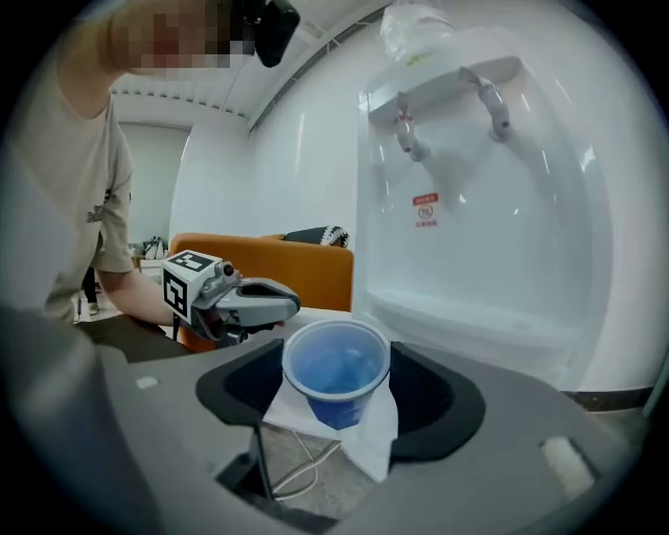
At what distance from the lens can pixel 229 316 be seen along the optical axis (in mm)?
167

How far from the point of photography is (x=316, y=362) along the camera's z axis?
0.317 ft

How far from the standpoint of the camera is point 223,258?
36.5 centimetres

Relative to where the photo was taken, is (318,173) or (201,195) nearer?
(318,173)

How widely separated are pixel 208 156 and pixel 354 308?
303.5 cm

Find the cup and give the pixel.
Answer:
(338, 375)

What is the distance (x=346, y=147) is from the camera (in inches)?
29.72

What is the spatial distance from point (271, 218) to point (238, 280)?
1377 mm

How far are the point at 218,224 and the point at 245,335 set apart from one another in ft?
8.168

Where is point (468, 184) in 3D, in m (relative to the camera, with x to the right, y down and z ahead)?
(0.148, -0.091, 0.133)

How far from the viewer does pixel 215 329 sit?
6.74 inches

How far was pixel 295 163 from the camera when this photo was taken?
1127 mm

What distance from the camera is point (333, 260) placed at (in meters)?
0.643

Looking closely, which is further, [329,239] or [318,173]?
[318,173]

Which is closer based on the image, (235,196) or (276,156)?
(276,156)

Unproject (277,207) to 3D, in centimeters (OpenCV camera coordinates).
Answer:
(-51.9, -52.3, 132.4)

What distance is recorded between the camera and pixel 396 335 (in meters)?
0.174

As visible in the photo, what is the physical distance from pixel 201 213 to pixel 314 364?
104.73 inches
